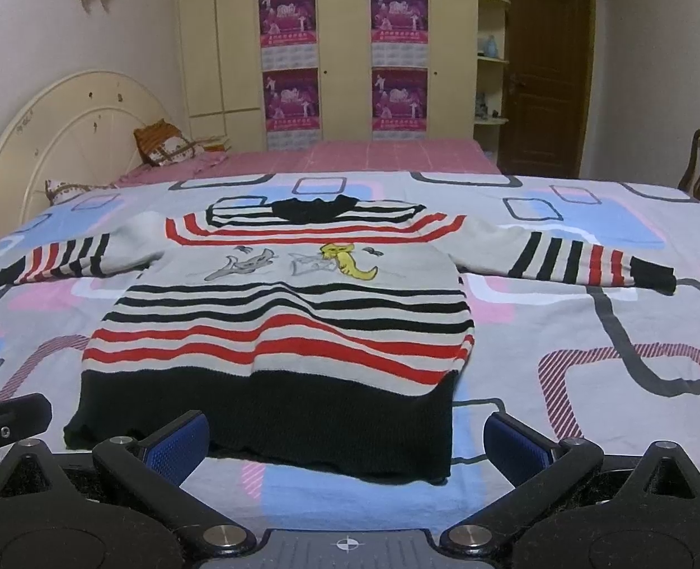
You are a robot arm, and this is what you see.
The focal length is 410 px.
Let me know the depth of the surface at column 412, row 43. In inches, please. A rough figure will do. 101
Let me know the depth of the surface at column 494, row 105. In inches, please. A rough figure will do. 113
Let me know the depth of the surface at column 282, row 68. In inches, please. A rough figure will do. 105
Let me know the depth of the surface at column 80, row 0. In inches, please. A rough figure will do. 52
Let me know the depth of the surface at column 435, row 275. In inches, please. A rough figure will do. 21
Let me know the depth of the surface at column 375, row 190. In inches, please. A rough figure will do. 33
